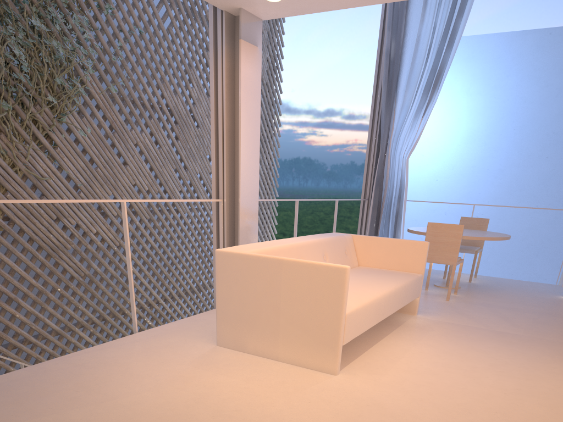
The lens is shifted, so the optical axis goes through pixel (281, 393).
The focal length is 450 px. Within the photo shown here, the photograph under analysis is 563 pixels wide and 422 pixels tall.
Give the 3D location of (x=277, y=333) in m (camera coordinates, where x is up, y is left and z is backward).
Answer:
(0.20, 0.01, -1.54)

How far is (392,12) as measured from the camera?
282 cm

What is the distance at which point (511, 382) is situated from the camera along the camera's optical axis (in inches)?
58.8

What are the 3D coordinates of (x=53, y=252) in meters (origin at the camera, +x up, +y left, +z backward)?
(0.93, 1.51, -2.99)

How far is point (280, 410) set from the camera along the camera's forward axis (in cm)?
124

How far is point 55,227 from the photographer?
2.96 m

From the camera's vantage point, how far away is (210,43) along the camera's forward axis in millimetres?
1832

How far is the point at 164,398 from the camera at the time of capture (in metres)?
1.27

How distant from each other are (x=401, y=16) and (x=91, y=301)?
285 cm

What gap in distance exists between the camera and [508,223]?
8.42 m

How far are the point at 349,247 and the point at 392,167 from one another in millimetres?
1591

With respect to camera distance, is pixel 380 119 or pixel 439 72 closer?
pixel 439 72

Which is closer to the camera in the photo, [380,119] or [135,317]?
[135,317]

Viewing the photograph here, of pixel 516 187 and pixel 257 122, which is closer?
pixel 257 122

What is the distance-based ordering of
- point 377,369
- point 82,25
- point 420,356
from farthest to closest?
1. point 82,25
2. point 420,356
3. point 377,369

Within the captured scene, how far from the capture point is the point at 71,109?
2890 millimetres

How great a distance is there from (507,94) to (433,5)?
6.26 metres

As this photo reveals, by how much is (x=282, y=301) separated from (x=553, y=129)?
8717 millimetres

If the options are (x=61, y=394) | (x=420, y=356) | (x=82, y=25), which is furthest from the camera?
(x=82, y=25)

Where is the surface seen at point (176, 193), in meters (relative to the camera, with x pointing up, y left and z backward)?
(1.76, 0.93, -4.00)

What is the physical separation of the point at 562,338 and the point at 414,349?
0.76 metres

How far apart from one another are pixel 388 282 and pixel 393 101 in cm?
210

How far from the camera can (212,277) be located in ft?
16.1
